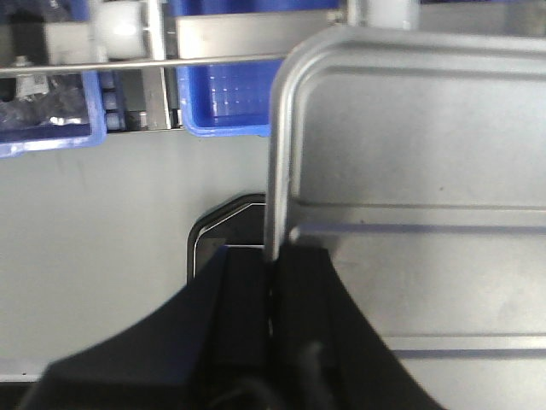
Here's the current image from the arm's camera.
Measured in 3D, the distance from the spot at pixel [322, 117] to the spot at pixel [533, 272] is 9.3 cm.
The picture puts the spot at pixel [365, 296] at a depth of 14.2 cm.
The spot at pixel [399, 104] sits 12.1 cm from the camera.
